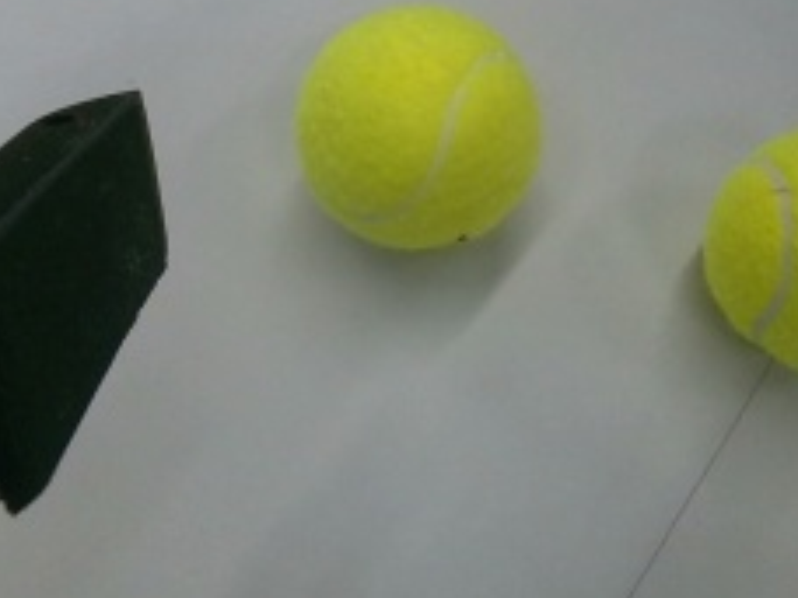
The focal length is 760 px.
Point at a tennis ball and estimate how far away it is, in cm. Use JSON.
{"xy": [418, 110], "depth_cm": 17.9}
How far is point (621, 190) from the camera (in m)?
0.25
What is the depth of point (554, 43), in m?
0.27
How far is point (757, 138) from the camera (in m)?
0.26
